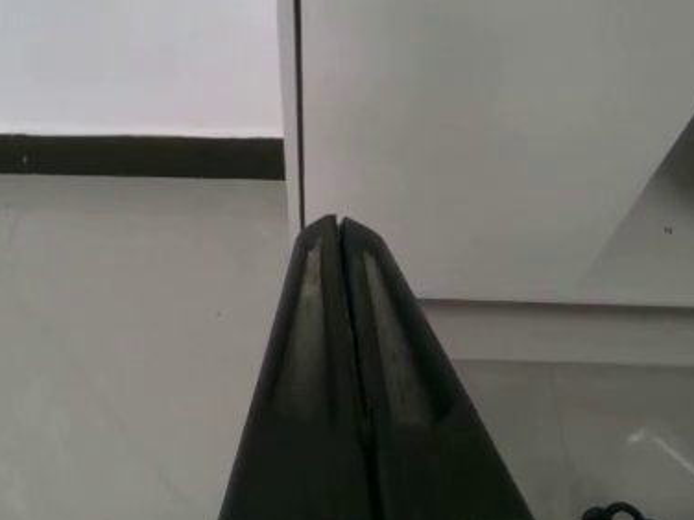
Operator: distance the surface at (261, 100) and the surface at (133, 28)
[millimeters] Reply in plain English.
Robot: The vector from the surface at (261, 100) to the surface at (133, 28) has a length of 147 mm.
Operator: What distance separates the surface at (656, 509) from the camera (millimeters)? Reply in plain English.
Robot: The z-distance from the camera to the surface at (656, 509) is 550 mm.
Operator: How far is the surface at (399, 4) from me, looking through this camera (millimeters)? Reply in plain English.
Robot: The estimated depth of the surface at (399, 4) from the camera is 293 mm.
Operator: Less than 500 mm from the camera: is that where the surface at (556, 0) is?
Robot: Yes
